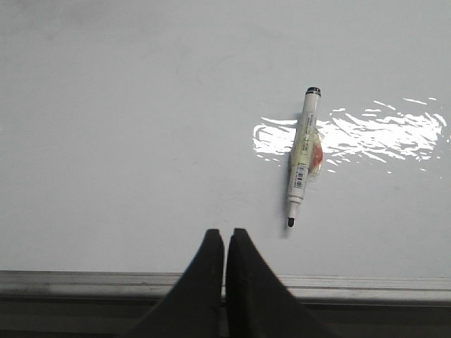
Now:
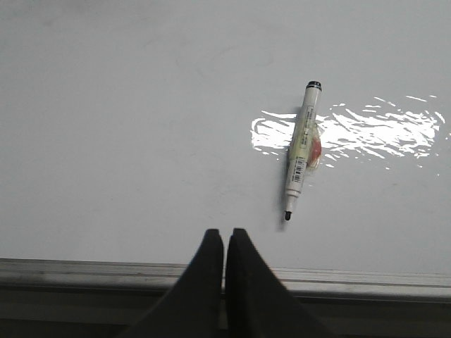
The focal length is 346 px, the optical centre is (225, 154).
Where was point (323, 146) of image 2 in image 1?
[324, 151]
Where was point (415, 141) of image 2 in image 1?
[416, 144]
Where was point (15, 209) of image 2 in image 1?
[20, 221]
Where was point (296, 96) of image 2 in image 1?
[296, 102]
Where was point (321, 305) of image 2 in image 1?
[327, 312]
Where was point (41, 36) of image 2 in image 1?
[44, 50]
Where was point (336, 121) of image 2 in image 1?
[336, 126]
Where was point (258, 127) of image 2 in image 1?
[260, 133]
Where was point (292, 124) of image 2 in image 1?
[293, 130]
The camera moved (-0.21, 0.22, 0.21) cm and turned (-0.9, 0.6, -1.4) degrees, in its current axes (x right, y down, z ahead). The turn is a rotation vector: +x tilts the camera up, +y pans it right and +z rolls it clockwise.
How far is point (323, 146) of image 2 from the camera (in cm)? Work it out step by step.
Same point in image 1: (324, 151)
Lens distortion: small
Corrected for the turn = (324, 151) rotated by (0.9, -0.6, 1.4) degrees = (320, 148)
Shift in x = 320 − 323 = -3 px, too small to triangulate
Depth ≈ 34.6 cm
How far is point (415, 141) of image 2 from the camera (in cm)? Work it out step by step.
Same point in image 1: (416, 144)
Lens distortion: small
Corrected for the turn = (416, 144) rotated by (0.9, -0.6, 1.4) degrees = (412, 143)
Shift in x = 412 − 415 = -3 px, too small to triangulate
Depth ≈ 34.9 cm
